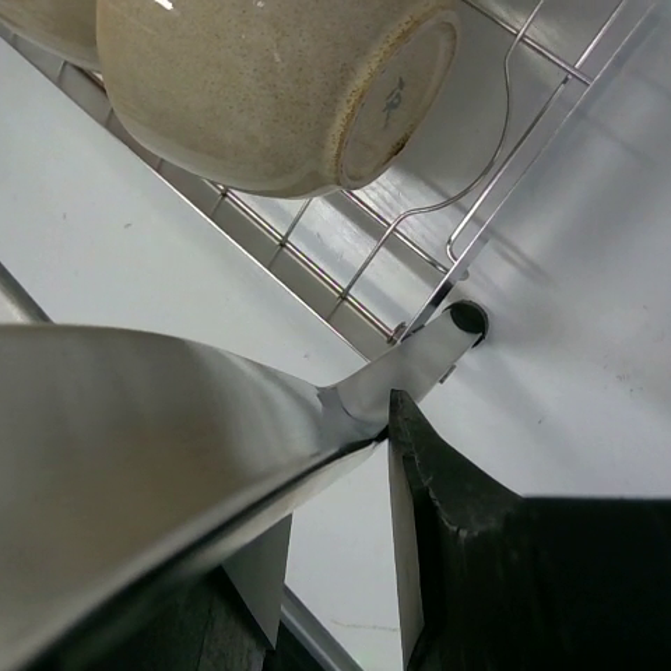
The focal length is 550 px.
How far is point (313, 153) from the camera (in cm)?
15.1
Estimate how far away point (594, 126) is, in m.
0.227
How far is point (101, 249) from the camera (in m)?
0.359
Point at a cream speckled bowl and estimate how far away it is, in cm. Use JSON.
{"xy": [288, 98], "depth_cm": 13.8}
